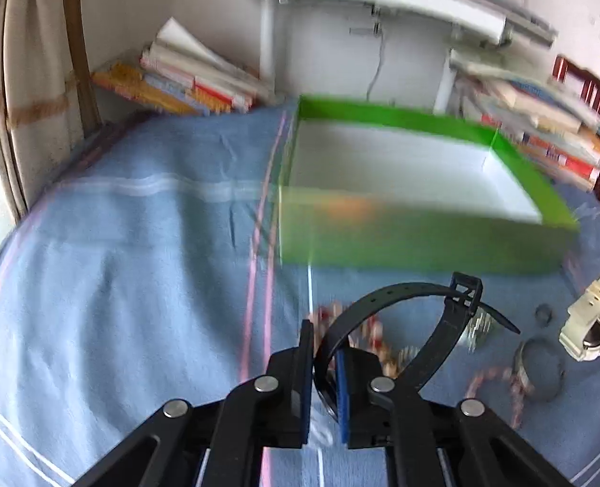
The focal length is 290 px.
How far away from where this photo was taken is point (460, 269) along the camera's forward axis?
224 mm

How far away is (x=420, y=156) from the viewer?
1.165 ft

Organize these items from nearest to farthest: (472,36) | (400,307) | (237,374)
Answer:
(237,374), (400,307), (472,36)

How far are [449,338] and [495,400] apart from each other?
0.104 meters

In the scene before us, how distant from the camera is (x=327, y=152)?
1.144 ft

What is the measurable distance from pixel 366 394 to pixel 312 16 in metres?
0.601

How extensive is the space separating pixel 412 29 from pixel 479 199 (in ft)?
1.286

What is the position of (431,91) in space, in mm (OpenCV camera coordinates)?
(279, -336, 531)

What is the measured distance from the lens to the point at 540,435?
0.405 ft

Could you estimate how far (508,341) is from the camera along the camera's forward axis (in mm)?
185

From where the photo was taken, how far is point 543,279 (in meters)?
0.226

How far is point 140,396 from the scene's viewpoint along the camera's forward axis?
0.154m

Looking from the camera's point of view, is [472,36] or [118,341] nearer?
[118,341]

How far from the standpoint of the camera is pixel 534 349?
0.580 ft

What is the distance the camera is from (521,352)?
0.176m

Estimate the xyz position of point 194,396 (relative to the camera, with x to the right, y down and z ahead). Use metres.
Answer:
(-0.069, 0.096, 0.159)

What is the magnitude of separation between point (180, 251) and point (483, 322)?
25.3 centimetres

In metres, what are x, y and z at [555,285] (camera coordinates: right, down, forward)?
(0.270, 0.042, 0.222)

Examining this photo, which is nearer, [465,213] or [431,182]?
[465,213]

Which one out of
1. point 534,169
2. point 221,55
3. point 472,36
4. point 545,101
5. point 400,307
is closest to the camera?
point 400,307

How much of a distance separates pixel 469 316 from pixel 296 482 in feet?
0.432

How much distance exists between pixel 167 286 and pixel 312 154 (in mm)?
225

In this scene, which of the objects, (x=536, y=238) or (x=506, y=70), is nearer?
(x=536, y=238)
